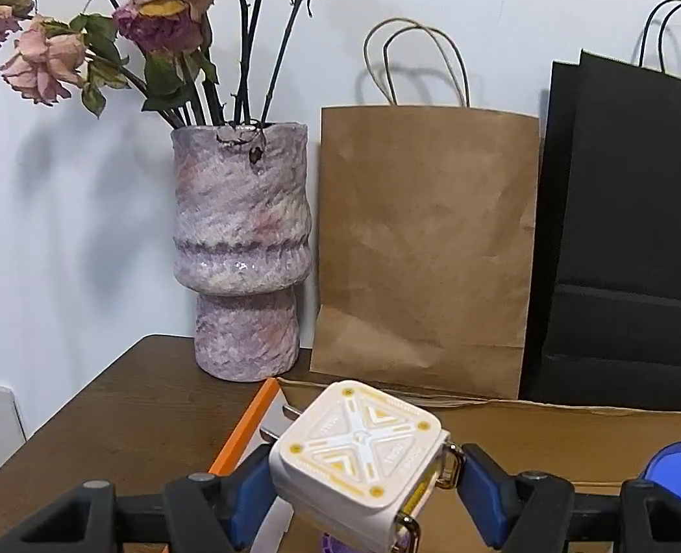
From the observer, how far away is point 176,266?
1.430ft

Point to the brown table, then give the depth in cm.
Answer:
(113, 402), 41.6 cm

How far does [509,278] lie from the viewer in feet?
1.402

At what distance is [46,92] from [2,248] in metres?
0.432

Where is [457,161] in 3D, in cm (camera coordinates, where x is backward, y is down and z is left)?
(-42.2, -10.5, -10.4)

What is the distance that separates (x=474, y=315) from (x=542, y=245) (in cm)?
9.2

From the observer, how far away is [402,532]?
116mm

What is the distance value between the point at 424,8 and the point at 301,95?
6.23 inches

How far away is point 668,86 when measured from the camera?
0.324m

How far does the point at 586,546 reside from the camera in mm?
246

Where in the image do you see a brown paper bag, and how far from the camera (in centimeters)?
[425,253], 43.9 centimeters

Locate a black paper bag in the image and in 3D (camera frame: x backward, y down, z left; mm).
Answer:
[665,240], at (-353, -40, -281)

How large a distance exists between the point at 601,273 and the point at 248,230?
30.3 cm

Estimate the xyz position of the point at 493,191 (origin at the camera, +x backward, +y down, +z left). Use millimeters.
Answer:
(-419, -79, -137)

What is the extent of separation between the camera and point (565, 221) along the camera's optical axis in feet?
1.209

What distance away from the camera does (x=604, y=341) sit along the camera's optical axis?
15.09 inches

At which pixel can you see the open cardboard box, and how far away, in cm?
(568, 428), 30.2 cm

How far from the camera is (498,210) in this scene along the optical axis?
42.1cm

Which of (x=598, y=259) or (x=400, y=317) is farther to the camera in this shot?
(x=400, y=317)

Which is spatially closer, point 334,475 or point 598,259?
point 334,475

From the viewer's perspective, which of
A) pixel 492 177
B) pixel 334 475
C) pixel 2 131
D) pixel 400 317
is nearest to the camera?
pixel 334 475
